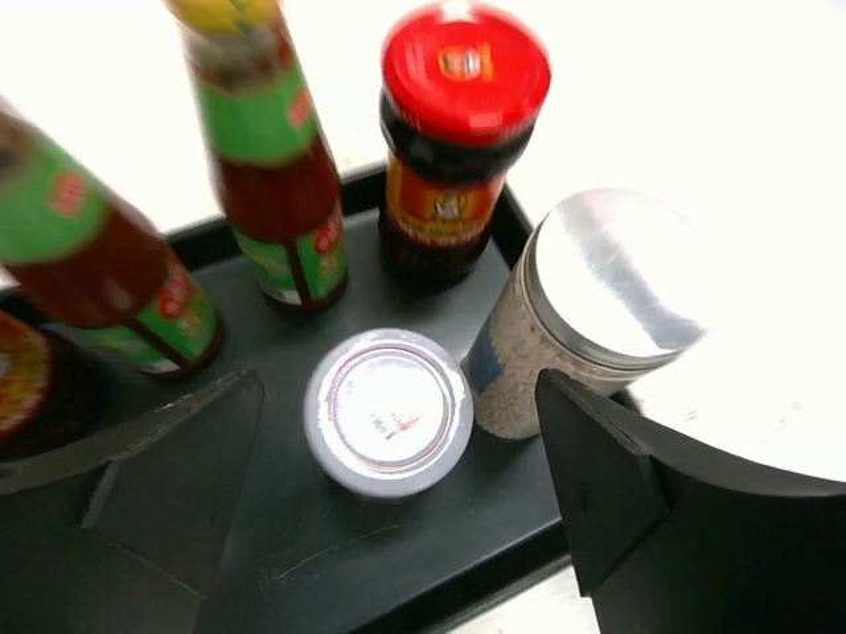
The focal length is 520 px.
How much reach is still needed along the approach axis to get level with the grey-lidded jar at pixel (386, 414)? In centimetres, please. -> Around 1.1 centimetres forward.
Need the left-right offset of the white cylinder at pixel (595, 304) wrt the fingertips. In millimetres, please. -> Probably 57 millimetres right.
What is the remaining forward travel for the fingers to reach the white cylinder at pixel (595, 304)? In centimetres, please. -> About 1.5 centimetres along the axis.
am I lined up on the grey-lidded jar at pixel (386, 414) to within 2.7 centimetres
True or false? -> false
